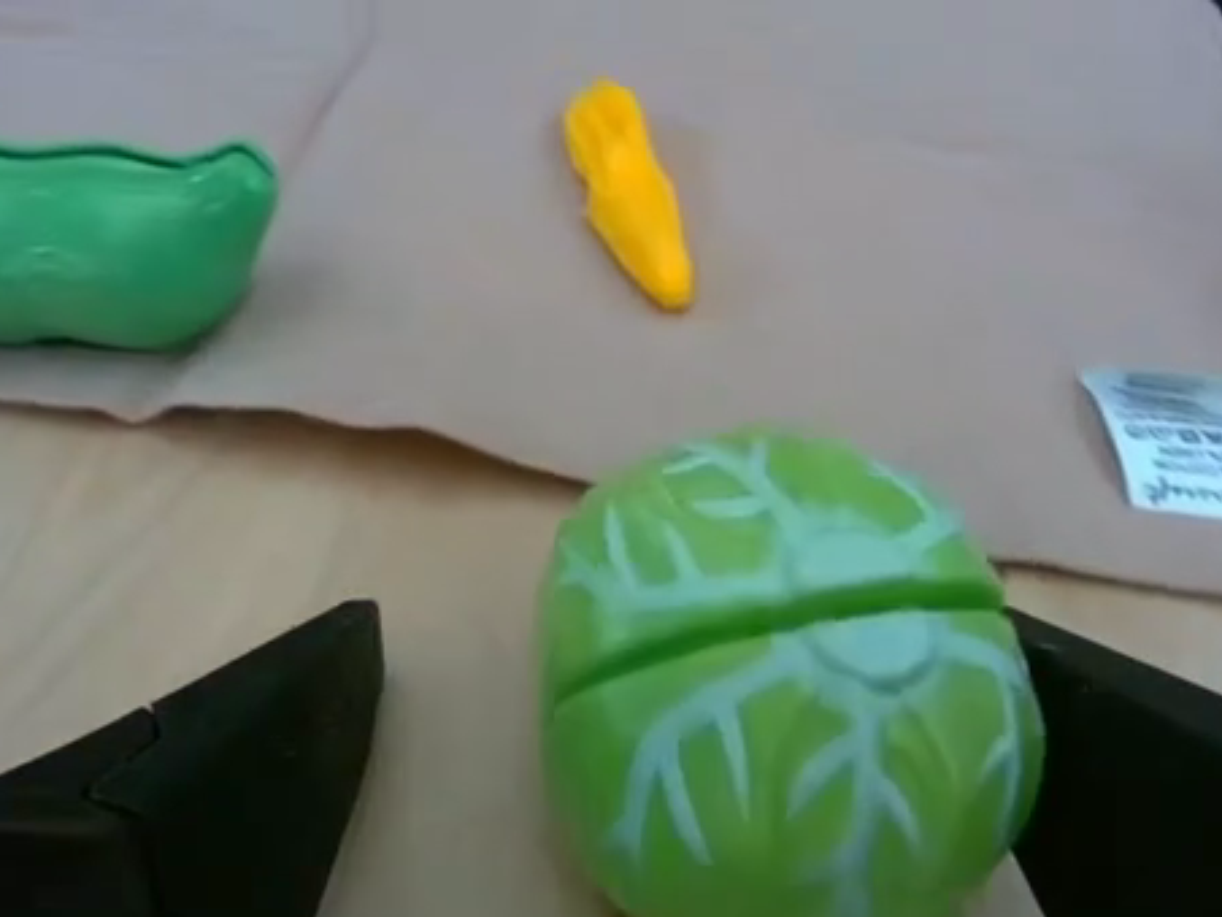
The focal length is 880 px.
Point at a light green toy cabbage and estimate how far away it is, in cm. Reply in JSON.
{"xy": [790, 718], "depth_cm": 6.9}
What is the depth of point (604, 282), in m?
0.158
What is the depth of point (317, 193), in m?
0.169
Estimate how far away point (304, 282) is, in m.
0.152
